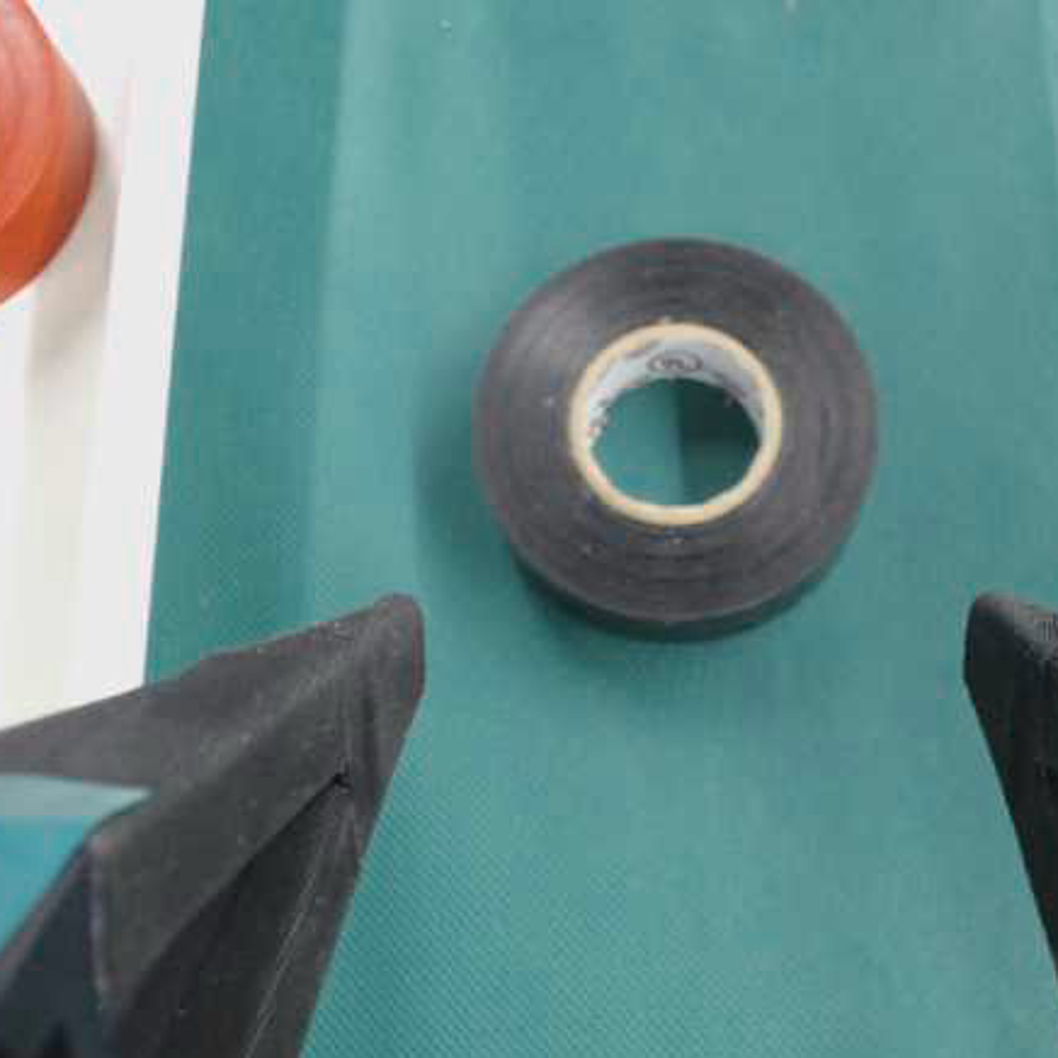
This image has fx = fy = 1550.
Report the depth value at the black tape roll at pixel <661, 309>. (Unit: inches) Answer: 10.7 in.
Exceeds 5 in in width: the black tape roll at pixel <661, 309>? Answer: No.
